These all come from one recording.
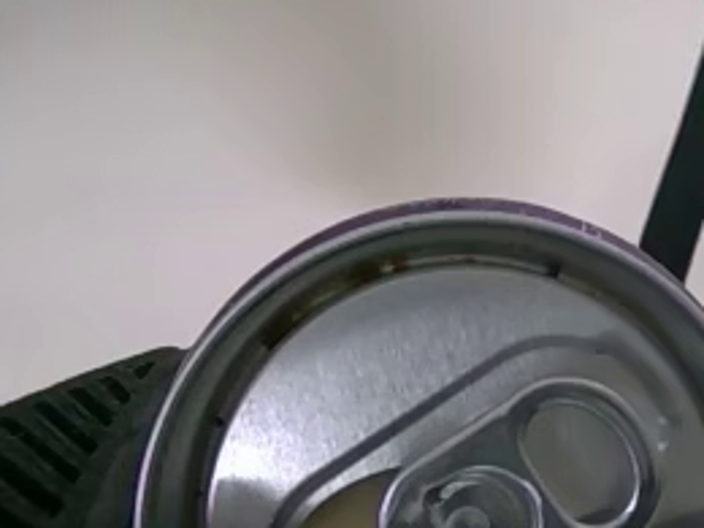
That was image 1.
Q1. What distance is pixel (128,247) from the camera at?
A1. 33.8 cm

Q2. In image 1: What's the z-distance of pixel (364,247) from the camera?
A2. 9.5 cm

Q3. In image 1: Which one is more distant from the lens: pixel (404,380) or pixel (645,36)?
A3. pixel (645,36)

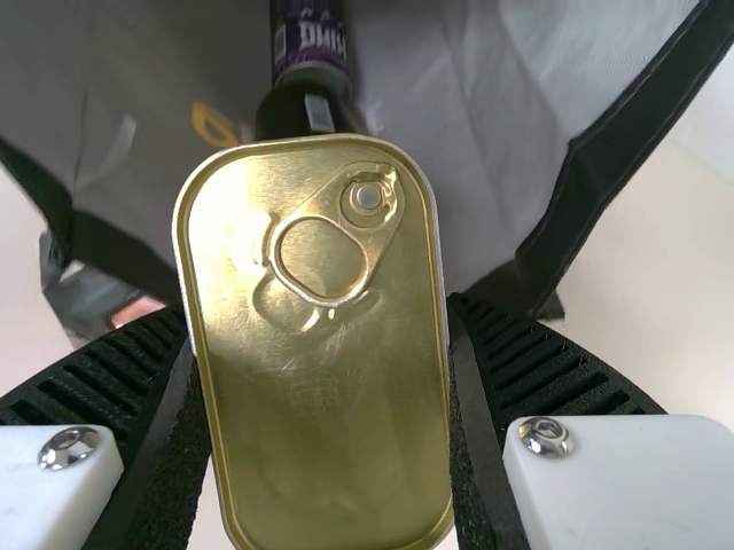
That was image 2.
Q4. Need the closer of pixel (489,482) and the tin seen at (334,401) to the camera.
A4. pixel (489,482)

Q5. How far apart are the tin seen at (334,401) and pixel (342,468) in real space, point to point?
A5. 1.5 cm

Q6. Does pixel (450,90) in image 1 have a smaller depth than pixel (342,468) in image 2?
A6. no

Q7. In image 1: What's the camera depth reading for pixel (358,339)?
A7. 9.5 cm

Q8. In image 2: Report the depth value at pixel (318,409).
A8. 9.6 cm

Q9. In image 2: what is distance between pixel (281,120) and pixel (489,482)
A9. 23.9 cm

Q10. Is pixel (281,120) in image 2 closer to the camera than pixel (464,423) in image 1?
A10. no

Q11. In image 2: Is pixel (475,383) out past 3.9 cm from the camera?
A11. yes

